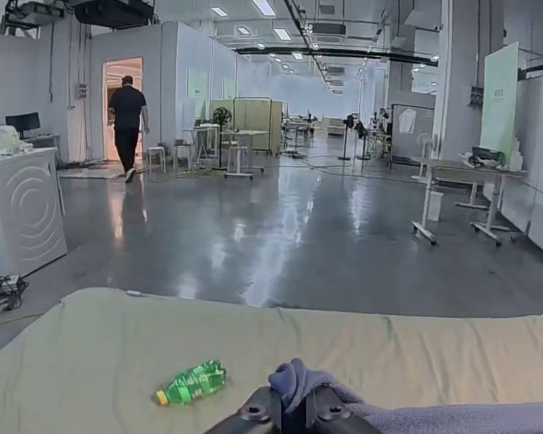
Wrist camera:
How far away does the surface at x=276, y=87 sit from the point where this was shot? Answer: Maybe 7.09 metres.
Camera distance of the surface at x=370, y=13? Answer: Roughly 6.98 metres from the viewpoint.
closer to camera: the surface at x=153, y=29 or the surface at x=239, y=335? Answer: The surface at x=239, y=335.
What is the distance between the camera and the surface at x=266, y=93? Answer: Its depth is about 7.14 metres.
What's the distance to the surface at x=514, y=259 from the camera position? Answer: That's 2.55 metres.
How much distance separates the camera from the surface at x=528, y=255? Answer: 2.63 metres from the camera.
